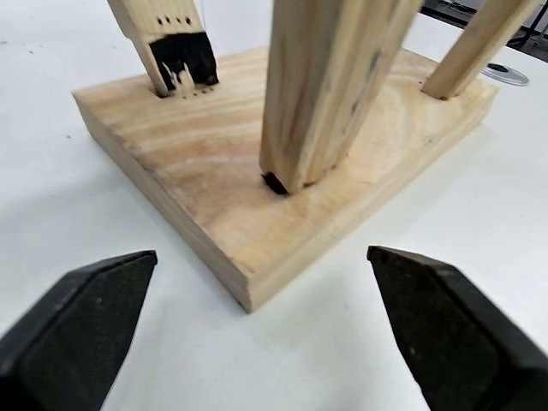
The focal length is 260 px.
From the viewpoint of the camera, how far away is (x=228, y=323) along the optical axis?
0.353ft

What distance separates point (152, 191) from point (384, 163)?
0.119 m

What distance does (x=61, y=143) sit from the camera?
167mm

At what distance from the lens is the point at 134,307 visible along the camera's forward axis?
0.273 feet

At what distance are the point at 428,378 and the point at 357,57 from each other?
0.091 m

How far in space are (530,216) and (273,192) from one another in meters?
0.168

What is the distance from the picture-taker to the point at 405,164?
0.478ft

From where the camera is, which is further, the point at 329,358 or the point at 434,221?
the point at 434,221

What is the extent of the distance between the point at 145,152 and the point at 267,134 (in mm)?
65

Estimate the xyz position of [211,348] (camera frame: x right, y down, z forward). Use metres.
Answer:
(-0.023, 0.048, 0.101)

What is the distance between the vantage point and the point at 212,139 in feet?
0.450

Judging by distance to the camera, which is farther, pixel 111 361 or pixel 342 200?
pixel 342 200

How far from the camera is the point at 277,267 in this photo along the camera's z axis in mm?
102

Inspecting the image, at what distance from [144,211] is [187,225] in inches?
1.60

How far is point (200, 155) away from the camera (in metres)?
0.129

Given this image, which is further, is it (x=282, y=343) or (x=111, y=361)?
(x=282, y=343)

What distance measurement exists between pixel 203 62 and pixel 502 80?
0.331 metres

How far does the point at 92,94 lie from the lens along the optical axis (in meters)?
0.157

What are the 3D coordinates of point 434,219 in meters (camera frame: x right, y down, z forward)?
(0.096, -0.003, 0.153)

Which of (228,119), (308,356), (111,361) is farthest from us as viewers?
(228,119)

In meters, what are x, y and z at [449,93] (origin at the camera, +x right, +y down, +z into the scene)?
(0.128, -0.095, 0.187)

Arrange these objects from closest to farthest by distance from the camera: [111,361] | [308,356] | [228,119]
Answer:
[111,361]
[308,356]
[228,119]

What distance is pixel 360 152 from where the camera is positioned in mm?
141
